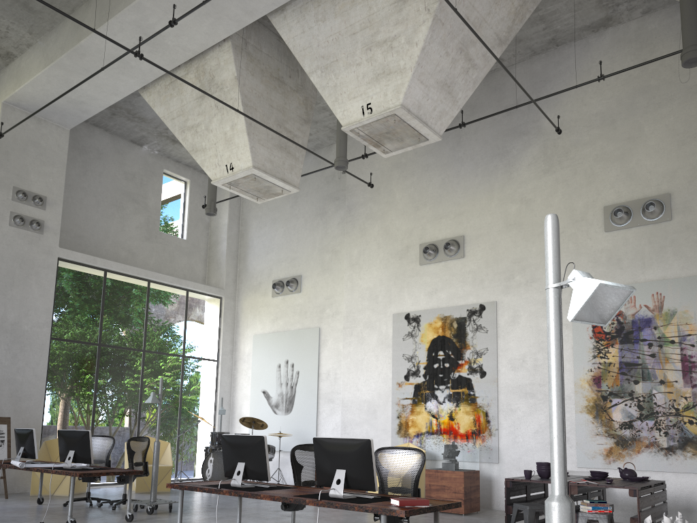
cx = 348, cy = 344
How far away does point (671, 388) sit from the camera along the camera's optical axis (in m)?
9.30

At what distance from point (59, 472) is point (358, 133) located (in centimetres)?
654

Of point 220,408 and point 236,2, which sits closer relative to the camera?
point 236,2

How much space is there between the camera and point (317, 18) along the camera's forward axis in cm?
911

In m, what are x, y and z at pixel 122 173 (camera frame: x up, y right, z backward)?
(4.30, -5.70, -15.05)

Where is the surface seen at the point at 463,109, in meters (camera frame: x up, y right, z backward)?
(4.86, 2.38, -12.34)

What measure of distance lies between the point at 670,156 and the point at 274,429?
10.3m

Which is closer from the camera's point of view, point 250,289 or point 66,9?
point 66,9

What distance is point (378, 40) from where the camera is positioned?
8.57m

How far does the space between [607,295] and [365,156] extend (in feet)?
23.0

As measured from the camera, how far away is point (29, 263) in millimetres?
12314

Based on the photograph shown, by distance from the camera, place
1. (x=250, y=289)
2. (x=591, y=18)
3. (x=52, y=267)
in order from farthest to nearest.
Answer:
(x=250, y=289) → (x=52, y=267) → (x=591, y=18)

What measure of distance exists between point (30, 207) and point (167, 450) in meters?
5.86

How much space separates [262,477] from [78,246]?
33.3 ft

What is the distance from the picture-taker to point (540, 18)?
34.4ft

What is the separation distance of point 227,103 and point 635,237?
7.31 m

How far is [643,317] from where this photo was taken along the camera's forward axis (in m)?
9.69

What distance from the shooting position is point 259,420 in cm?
1278

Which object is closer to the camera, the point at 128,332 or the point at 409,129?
the point at 409,129

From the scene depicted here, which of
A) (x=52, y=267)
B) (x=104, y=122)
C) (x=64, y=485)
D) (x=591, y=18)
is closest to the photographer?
(x=591, y=18)

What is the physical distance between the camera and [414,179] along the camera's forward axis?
12.9 meters

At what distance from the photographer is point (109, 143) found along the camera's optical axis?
48.7ft

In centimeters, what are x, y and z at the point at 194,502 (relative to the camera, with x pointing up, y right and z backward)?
(-287, -280, -1085)
